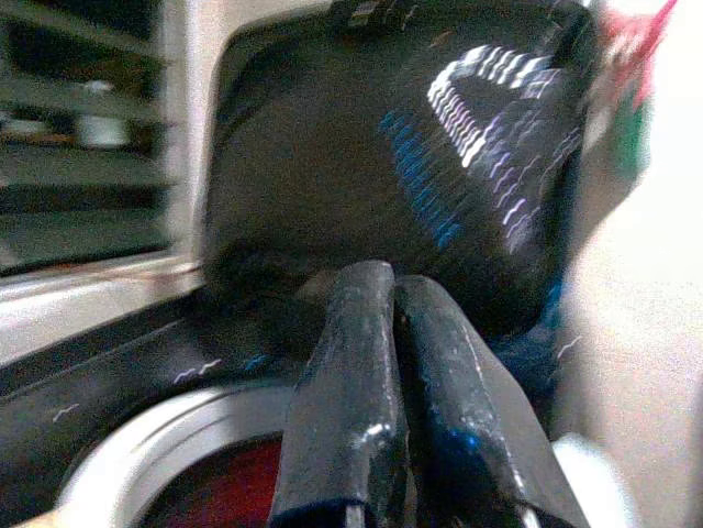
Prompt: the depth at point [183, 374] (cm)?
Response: 60

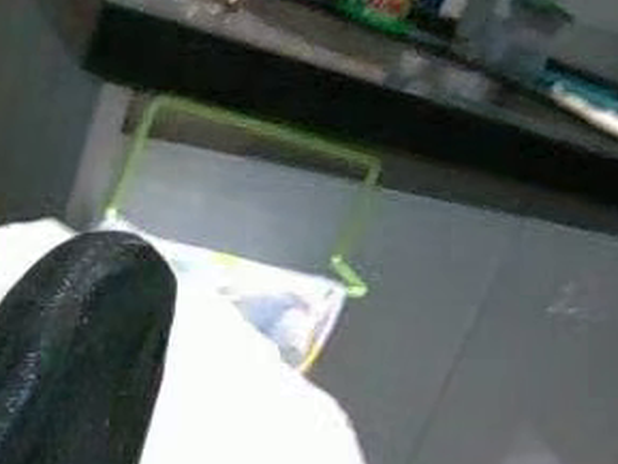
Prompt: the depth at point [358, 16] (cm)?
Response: 107

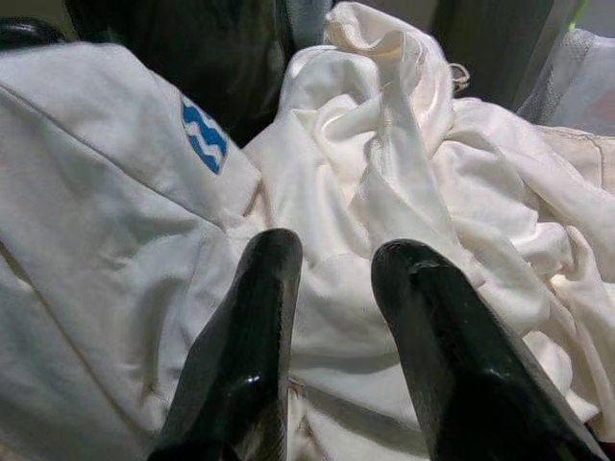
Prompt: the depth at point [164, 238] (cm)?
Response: 17

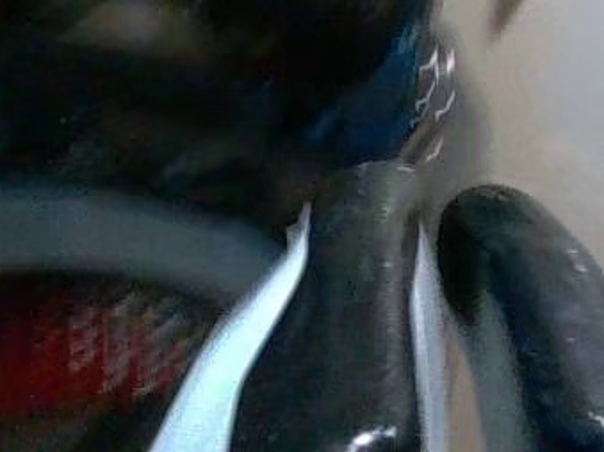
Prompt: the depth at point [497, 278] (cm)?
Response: 7

